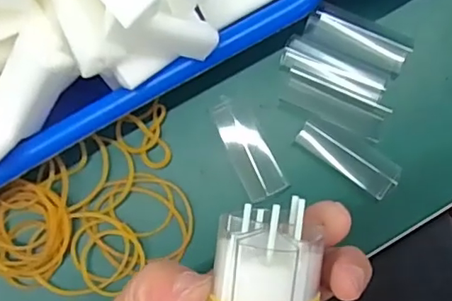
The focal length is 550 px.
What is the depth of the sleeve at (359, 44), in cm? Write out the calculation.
Edges: (309, 16), (405, 60)
Actual size ≈ 5.4 cm
Size in the image = √((405 − 309)² + (60 − 16)²) = 106 px
Depth = focal length × actual size ÷ size in the image = 550 × 5.4 ÷ 106 = 28.0 cm
